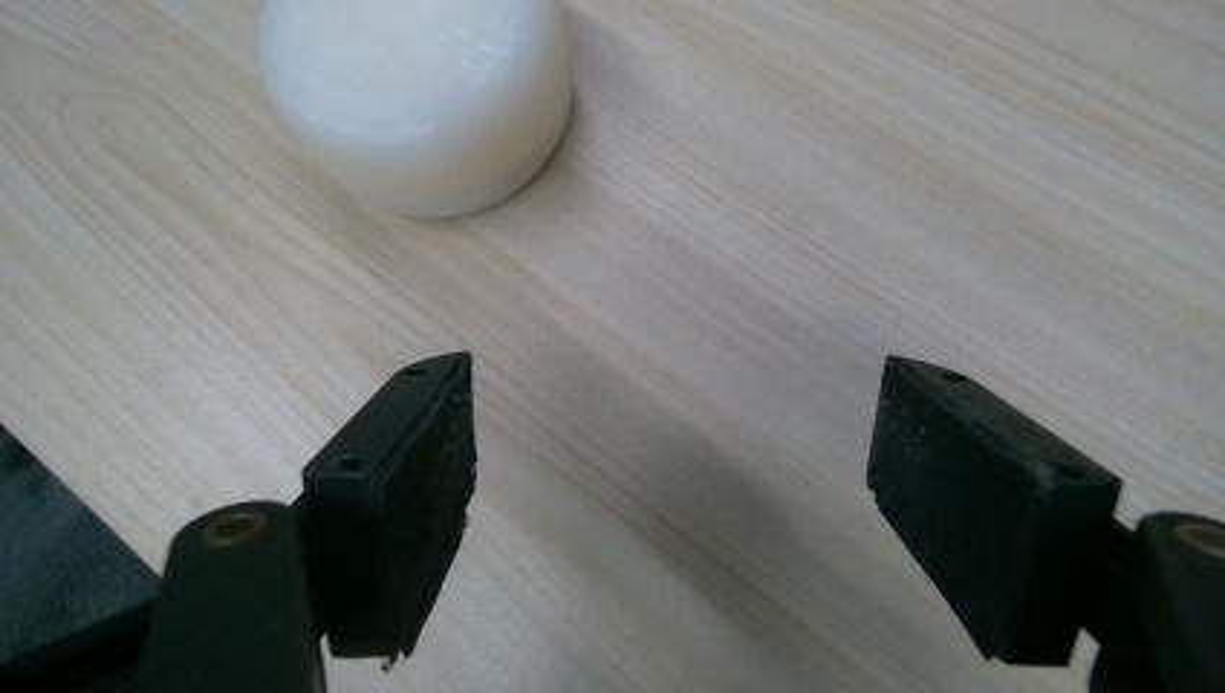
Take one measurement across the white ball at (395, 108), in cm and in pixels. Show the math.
Real span: about 6.0 cm
Endpoints: (275, 108), (567, 108)
Apparent span = 567 - 275 = 292 px
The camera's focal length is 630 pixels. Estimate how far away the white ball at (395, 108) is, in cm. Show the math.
Depth = focal length * real span / apparent span = 630 * 6.0 / 292 = 12.9 cm
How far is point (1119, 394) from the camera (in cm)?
13.4
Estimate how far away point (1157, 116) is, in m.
0.148
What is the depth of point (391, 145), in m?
0.122
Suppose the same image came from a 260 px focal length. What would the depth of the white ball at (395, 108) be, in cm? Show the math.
Depth = focal length * real span / apparent span = 260 * 6.0 / 292 = 5.3 cm
